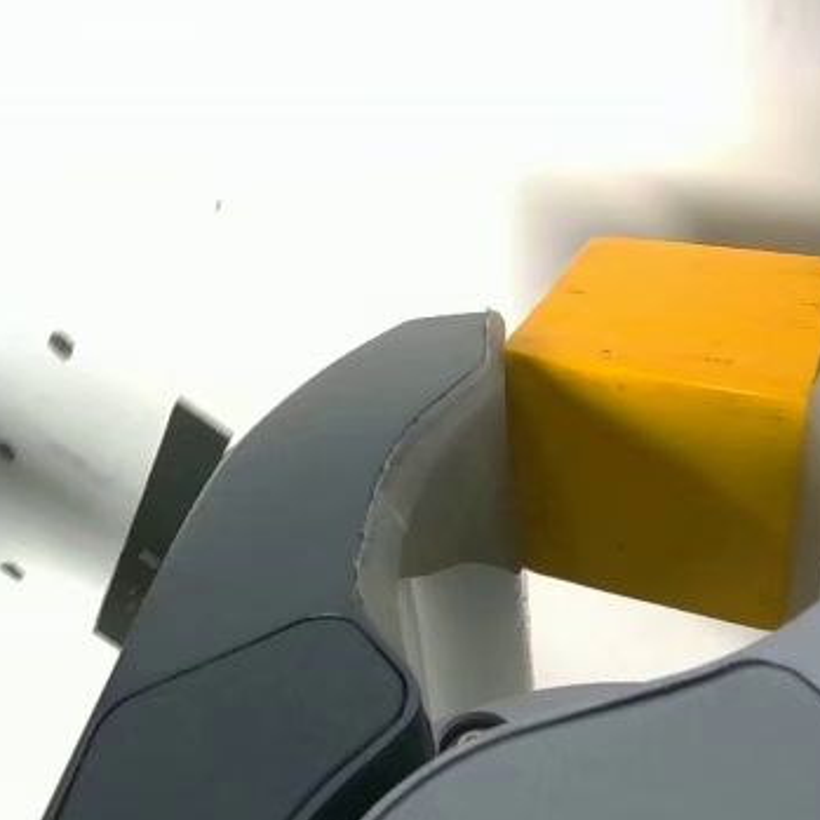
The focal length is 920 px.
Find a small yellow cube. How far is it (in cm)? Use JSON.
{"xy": [680, 419], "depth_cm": 11.0}
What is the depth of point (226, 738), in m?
0.068
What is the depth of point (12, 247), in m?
0.267
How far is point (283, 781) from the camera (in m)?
0.064
